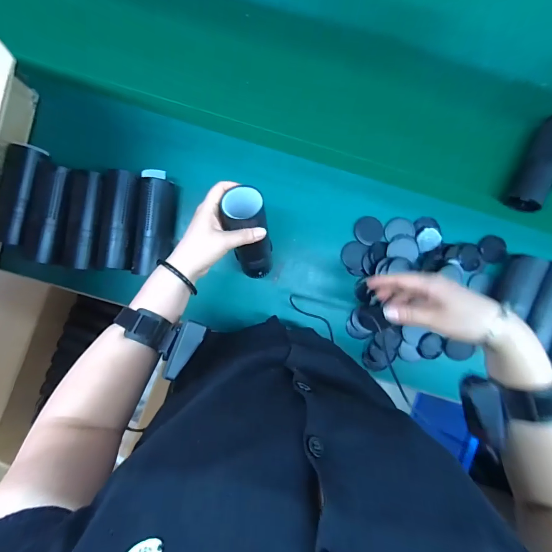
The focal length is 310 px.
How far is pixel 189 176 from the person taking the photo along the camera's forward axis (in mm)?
625

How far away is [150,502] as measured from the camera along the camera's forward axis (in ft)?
0.531

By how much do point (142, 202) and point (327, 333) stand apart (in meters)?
0.393

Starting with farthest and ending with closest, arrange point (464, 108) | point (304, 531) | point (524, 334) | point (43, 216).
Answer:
point (464, 108)
point (43, 216)
point (524, 334)
point (304, 531)

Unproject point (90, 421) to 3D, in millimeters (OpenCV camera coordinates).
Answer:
(-177, 139, 293)

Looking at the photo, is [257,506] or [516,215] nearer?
[257,506]

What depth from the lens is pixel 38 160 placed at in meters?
0.519

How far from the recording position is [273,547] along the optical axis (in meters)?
0.149

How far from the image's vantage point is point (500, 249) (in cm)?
57.7

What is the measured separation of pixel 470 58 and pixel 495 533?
0.866 meters

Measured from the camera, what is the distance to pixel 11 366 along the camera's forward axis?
106.4 cm

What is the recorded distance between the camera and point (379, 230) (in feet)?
1.881

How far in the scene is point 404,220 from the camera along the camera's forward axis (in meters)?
0.573

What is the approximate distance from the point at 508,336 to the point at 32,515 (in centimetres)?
40.1

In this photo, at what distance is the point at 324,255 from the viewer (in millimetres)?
575

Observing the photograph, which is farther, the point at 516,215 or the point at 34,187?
the point at 516,215

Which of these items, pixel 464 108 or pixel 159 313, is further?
pixel 464 108

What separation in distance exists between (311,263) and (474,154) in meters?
0.510

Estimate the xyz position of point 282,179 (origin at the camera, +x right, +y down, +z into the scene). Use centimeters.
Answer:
(1.2, -18.6, 60.7)

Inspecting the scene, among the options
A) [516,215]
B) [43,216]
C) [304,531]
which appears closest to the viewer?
[304,531]

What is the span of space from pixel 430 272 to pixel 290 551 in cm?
49.1

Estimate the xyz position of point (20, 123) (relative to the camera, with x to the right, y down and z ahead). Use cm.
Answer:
(-43.8, -26.0, 53.3)

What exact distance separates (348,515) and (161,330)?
0.852 feet
